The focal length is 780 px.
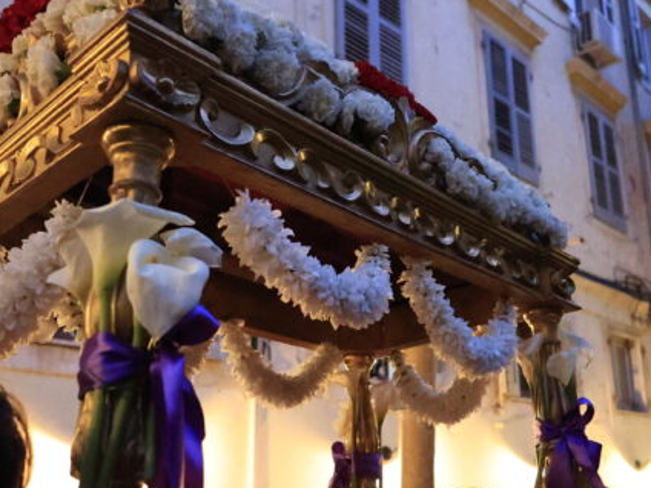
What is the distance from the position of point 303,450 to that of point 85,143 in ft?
17.5

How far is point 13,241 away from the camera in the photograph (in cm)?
332

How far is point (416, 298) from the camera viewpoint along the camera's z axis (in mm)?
3416

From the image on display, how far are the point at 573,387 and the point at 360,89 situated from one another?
1.88 meters

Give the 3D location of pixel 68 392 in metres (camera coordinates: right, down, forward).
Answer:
(-1.96, 1.13, 5.94)

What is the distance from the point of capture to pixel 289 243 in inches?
112

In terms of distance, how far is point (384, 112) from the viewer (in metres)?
3.26

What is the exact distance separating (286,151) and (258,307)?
1.75 metres

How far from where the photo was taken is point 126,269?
2.13 meters

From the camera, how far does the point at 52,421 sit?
5.80m

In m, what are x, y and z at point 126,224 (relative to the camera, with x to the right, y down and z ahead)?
(-0.54, -0.05, 2.14)

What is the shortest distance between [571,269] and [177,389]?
111 inches

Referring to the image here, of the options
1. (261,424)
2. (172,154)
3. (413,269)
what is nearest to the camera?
(172,154)

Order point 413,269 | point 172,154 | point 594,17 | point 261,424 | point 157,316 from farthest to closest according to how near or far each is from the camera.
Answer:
point 594,17 → point 261,424 → point 413,269 → point 172,154 → point 157,316

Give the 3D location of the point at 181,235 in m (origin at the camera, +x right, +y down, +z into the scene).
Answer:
(-0.40, -0.02, 2.19)

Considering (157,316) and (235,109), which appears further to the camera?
(235,109)

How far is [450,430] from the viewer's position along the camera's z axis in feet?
28.2

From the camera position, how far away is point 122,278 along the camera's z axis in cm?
215

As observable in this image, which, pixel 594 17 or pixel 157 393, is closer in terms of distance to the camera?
pixel 157 393

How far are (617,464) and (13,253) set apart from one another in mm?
9905

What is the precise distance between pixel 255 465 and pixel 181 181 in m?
4.01

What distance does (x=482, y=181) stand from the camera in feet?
12.4

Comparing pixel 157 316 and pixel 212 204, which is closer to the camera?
pixel 157 316
